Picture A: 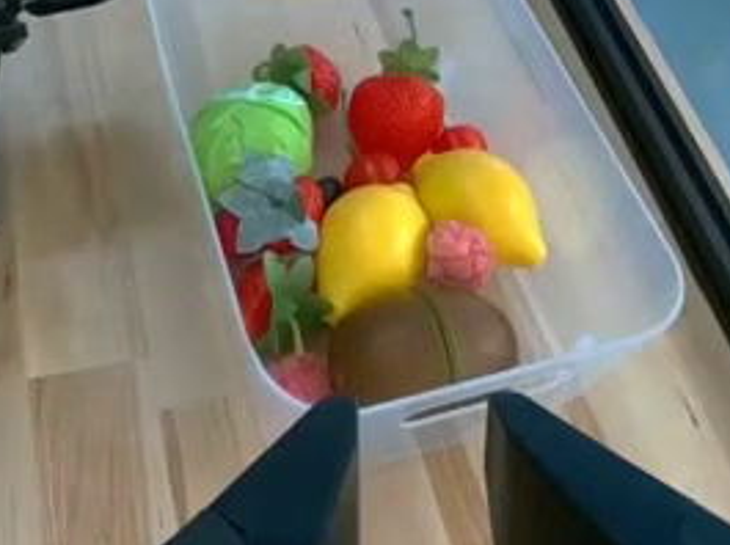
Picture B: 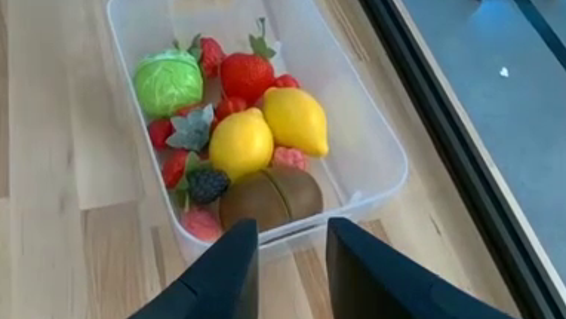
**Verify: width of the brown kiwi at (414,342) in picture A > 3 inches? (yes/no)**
no

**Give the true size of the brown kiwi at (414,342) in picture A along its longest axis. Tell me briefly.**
I'd say 2.5 inches.

